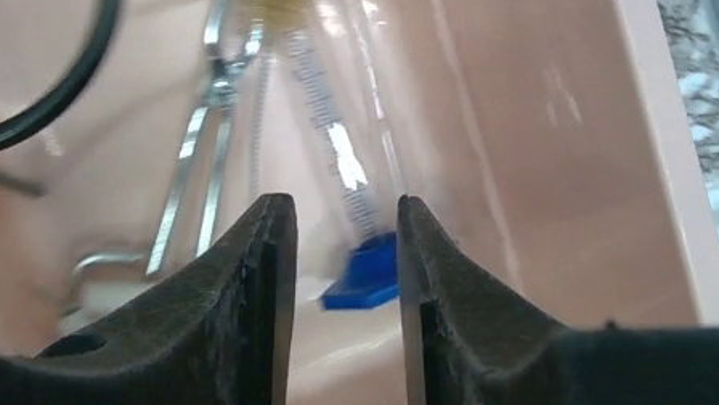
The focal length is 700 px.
If this image were projected onto a see-through screen, is the metal clamp at 191,134 on the right or left for viewers on the projector's side?
(a) right
(b) left
=> (b)
Should a hand pushing the metal clamp at 191,134 toward the gripper rest on its right side, camera's view?
(a) yes
(b) no
=> (b)
